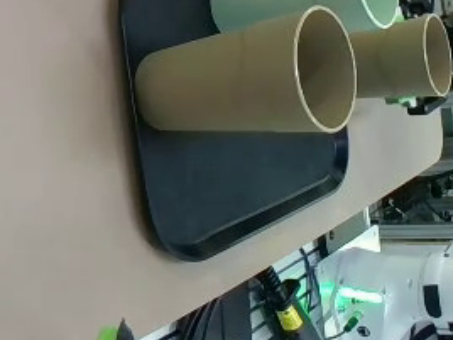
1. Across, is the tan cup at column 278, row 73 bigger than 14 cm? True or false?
false
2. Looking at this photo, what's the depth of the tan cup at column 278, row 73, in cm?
38.7 cm
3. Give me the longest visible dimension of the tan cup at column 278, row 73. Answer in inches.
6.7 in
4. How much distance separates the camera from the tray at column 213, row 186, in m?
0.548 m
